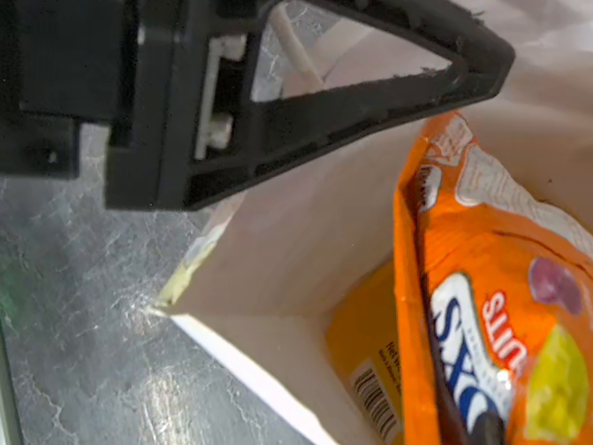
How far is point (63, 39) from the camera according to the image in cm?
11.9

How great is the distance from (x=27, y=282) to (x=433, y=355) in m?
0.405

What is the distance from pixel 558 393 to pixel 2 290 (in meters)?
0.439

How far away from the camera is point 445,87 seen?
0.143 m

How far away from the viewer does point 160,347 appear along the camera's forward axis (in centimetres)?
43.9

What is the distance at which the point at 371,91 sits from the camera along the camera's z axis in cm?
14.4

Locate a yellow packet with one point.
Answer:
(368, 360)

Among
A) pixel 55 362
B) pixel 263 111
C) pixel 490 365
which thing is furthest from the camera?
pixel 55 362

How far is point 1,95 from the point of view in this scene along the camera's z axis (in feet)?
0.413

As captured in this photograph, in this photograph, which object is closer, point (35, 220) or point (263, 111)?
point (263, 111)

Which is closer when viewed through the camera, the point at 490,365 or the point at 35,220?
the point at 490,365

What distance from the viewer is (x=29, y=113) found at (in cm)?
13.0

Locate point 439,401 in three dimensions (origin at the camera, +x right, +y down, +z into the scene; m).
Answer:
(0.023, 0.027, 0.100)

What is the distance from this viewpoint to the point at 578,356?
0.085 metres

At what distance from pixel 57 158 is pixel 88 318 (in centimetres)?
32.8

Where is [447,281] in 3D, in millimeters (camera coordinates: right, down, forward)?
(26, 10, 105)

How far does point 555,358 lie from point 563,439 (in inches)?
0.42

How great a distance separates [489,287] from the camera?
0.320 feet
